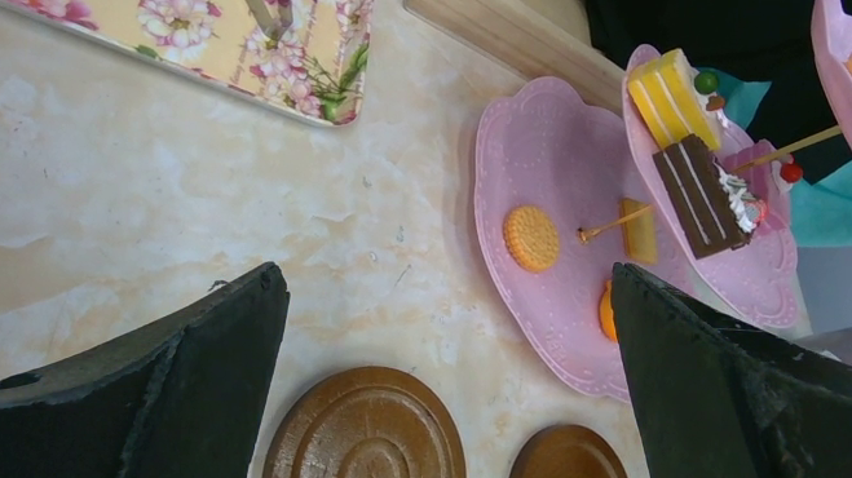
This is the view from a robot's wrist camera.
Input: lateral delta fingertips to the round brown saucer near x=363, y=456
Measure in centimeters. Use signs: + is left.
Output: 4.1
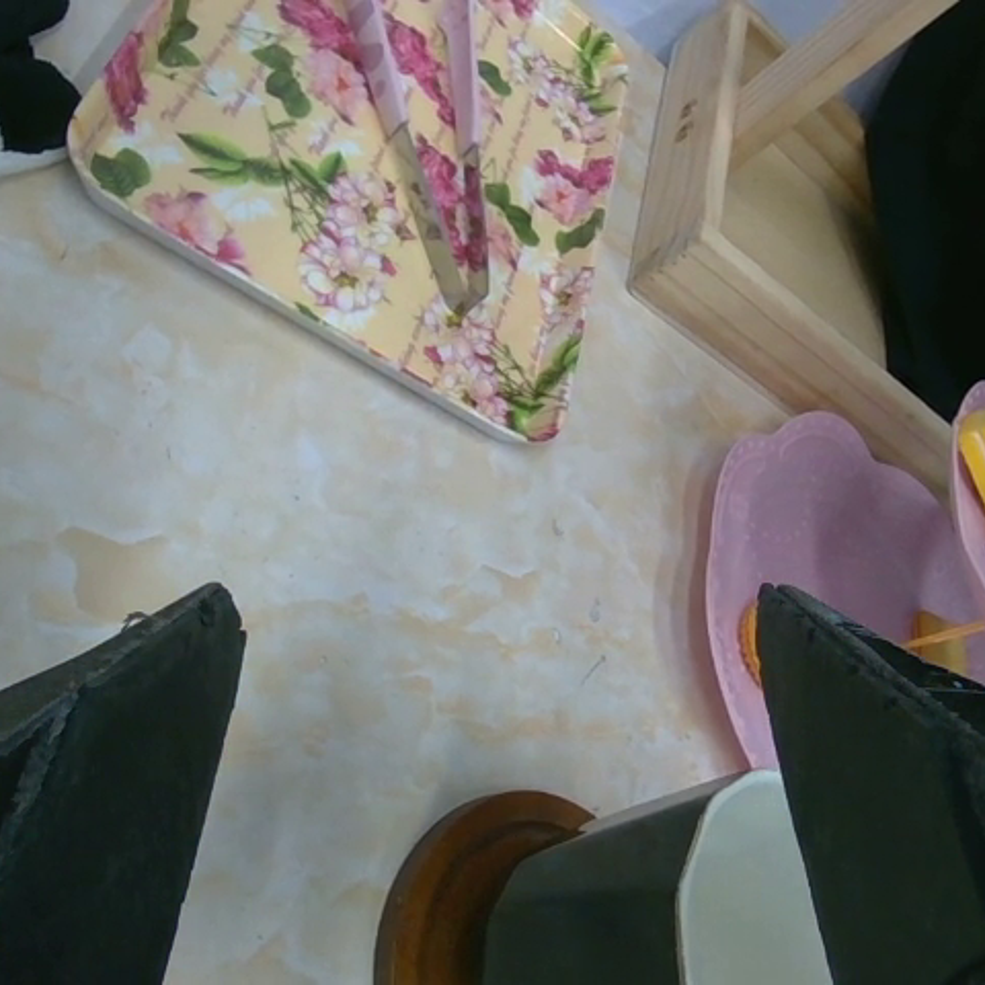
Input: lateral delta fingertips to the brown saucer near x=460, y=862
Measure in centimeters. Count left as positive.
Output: 1.2
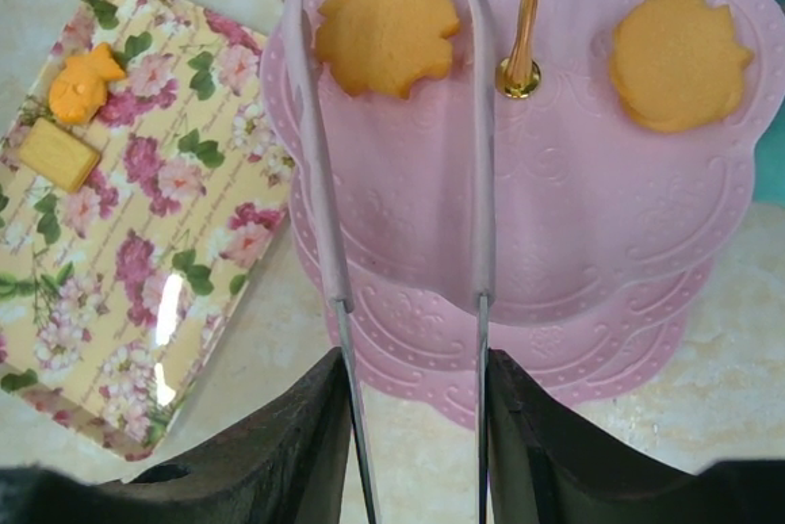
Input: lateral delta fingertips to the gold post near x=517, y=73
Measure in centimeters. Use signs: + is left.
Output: -2.9
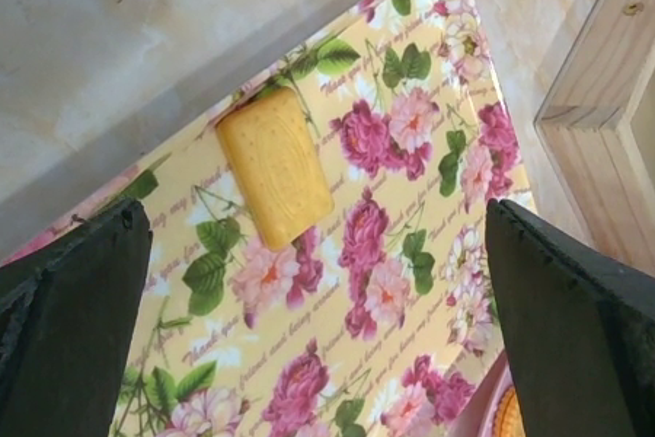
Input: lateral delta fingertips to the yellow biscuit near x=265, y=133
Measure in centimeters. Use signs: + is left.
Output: 1.9
